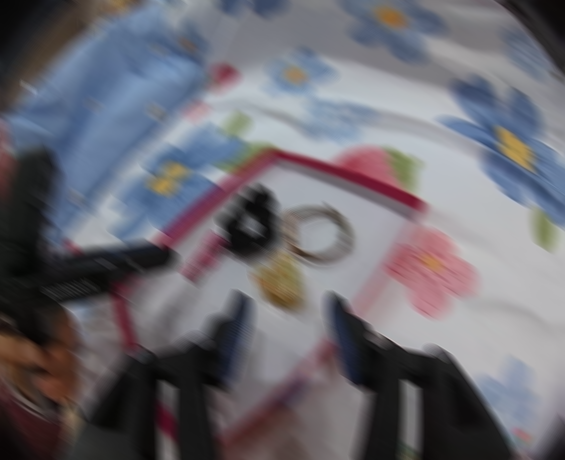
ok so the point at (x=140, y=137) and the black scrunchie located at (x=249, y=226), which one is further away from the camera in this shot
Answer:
the point at (x=140, y=137)
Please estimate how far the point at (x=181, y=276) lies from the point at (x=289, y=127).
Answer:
~11 inches
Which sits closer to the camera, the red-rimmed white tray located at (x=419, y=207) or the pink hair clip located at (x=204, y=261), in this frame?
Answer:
the red-rimmed white tray
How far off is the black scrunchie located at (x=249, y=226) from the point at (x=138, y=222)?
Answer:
~8 inches
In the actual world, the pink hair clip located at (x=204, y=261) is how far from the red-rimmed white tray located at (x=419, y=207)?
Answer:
~9 inches
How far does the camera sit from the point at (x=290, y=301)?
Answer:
~7 inches
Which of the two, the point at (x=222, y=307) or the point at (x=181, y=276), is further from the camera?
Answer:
the point at (x=181, y=276)
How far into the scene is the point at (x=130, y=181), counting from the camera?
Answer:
~15 inches
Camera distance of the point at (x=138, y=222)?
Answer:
~11 inches
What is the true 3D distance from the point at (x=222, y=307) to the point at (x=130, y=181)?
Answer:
~15 inches
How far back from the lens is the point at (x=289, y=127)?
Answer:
~13 inches
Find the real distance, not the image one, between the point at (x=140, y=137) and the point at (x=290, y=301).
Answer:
~22 inches
